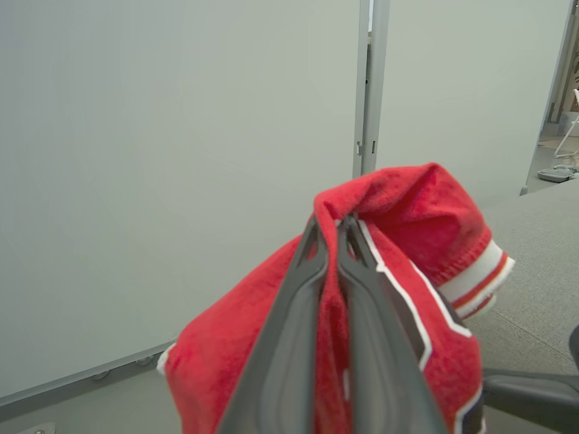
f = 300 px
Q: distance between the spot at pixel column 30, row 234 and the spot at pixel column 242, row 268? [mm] 386
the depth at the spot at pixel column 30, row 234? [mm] 513
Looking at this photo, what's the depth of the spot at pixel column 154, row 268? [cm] 63
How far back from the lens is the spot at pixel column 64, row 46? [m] 0.44
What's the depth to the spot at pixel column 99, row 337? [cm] 63
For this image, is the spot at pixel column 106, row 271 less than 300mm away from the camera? no
